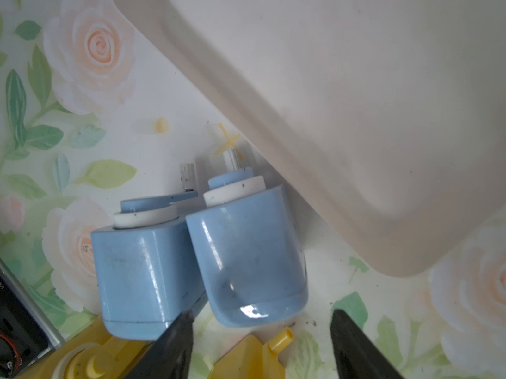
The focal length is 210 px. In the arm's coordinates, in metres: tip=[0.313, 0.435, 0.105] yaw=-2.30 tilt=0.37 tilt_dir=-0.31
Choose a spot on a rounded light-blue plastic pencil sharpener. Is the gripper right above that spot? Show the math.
Rounded light-blue plastic pencil sharpener: pixel (247, 256)
Going straight down, the gripper lands at: (267, 300)
Offset right in the picture ~ -0.010 m
Offset up in the picture ~ 0.020 m
Picture right, in the arm's axes = (cos(yaw), sin(yaw)) = (cos(-2.30), sin(-2.30)) = (-0.666, -0.746)
Picture up, in the arm's axes = (-sin(yaw), cos(yaw)) = (0.746, -0.666)
Move = offset right * picture right + offset up * picture up = -0.010 * (-0.666, -0.746) + 0.020 * (0.746, -0.666) = (0.022, -0.006) m
Target = tip + move = (0.313, 0.435) + (0.022, -0.006) = (0.335, 0.429) m
Length of the move = sqrt(0.022**2 + (-0.006)**2) = 0.023 m
Lined up (within 0.02 m)? 0.023 >= 0.02, so no
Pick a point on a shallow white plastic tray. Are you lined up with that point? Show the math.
Shallow white plastic tray: pixel (391, 131)
Going straight down, the gripper lands at: (267, 300)
Offset right in the picture ~ 0.081 m
Offset up in the picture ~ 0.088 m
Picture right, in the arm's axes = (cos(yaw), sin(yaw)) = (cos(-2.30), sin(-2.30)) = (-0.666, -0.746)
Picture up, in the arm's axes = (-sin(yaw), cos(yaw)) = (0.746, -0.666)
Move = offset right * picture right + offset up * picture up = 0.081 * (-0.666, -0.746) + 0.088 * (0.746, -0.666) = (0.012, -0.119) m
Target = tip + move = (0.313, 0.435) + (0.012, -0.119) = (0.325, 0.316) m
Length of the move = sqrt(0.012**2 + (-0.119)**2) = 0.120 m
Lined up (within 0.02 m)? 0.120 >= 0.02, so no
